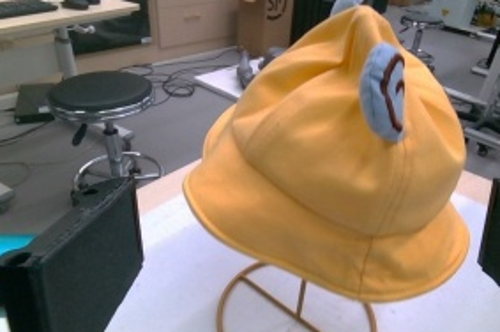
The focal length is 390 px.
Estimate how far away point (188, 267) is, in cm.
43.1
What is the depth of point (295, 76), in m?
0.25
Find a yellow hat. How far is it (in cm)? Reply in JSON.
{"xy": [320, 184], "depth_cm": 20.1}
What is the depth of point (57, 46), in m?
1.72
